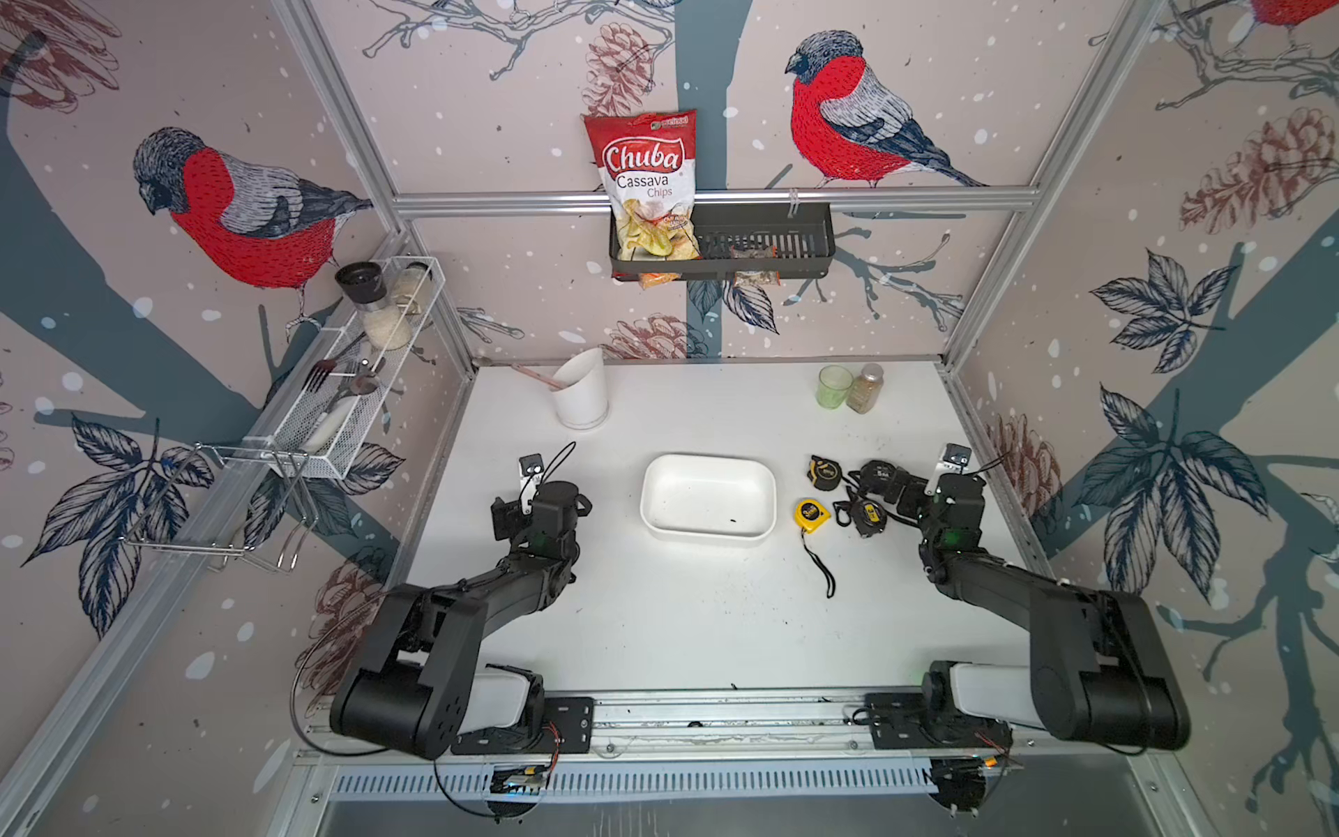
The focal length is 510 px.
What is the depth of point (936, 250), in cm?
109.1
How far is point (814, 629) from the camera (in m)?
0.84
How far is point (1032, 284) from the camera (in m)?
0.99
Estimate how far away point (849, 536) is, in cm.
93.9
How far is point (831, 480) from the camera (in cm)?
98.7
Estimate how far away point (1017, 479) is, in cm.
105.3
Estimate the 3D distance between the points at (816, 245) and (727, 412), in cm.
39.7
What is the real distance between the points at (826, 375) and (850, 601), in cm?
46.9
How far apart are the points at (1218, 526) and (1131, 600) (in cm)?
33.8
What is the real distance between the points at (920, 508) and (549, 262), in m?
0.87
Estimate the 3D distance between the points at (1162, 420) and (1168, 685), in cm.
45.9
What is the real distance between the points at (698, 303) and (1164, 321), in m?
0.81
